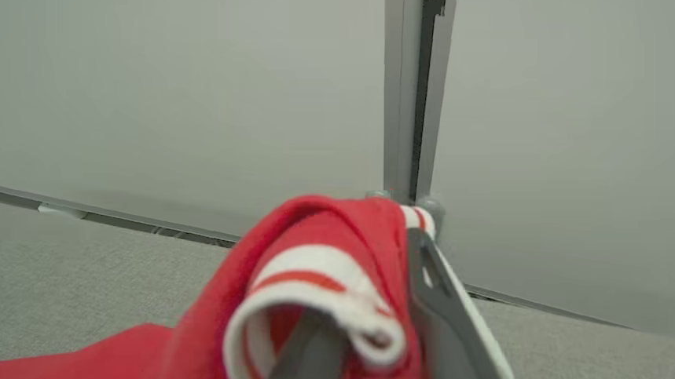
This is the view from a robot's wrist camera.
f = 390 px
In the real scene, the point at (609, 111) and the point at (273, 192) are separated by 0.45m, point to point.
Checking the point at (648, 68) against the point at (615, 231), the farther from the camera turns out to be the point at (615, 231).
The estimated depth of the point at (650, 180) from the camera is 0.39m.
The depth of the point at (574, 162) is 0.41m.
